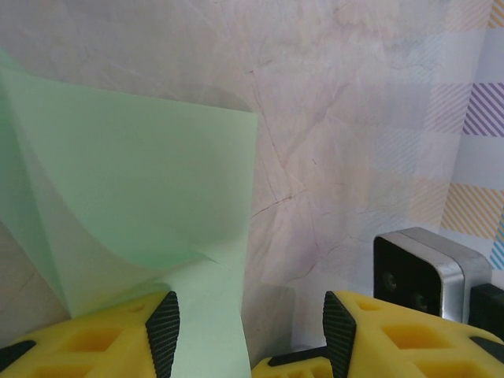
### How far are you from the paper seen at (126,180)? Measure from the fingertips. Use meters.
0.051 m

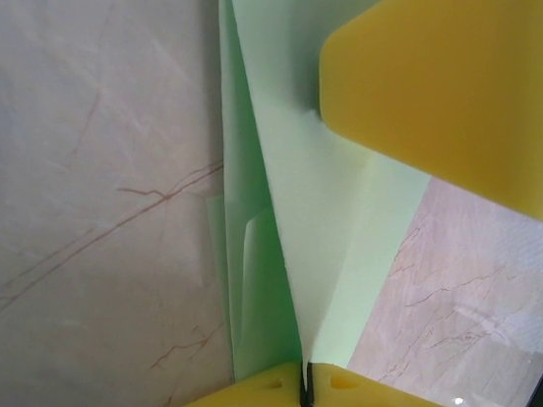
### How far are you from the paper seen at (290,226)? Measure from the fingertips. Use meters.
0.038 m

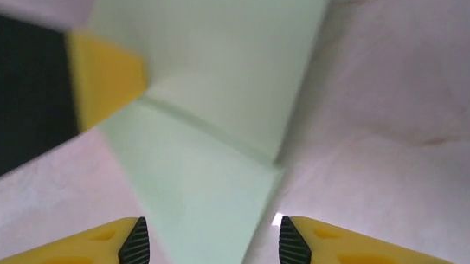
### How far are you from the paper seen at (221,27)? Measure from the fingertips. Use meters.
0.086 m

